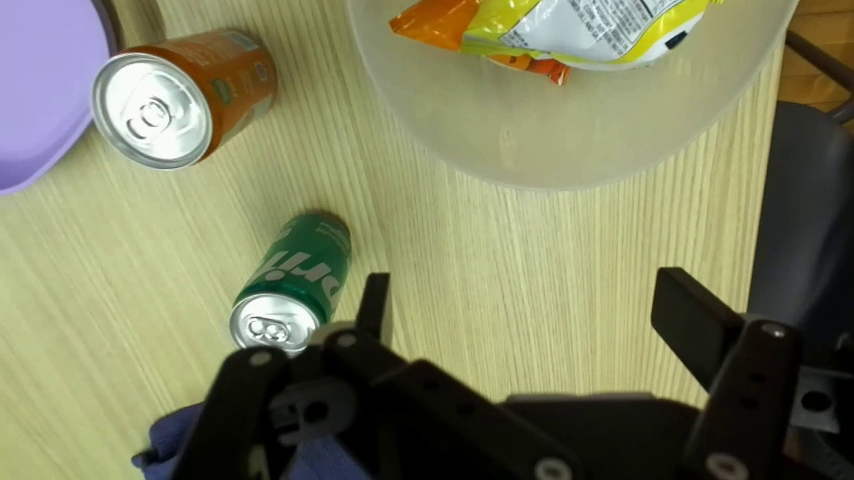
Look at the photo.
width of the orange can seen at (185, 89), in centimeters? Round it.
6 centimeters
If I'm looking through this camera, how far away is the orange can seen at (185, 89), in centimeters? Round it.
22 centimeters
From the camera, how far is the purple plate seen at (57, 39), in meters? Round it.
0.30 meters
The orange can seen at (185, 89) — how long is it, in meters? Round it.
0.10 meters
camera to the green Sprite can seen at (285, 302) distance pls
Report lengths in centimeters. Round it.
27 centimeters
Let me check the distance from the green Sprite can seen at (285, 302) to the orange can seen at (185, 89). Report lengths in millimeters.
118 millimeters
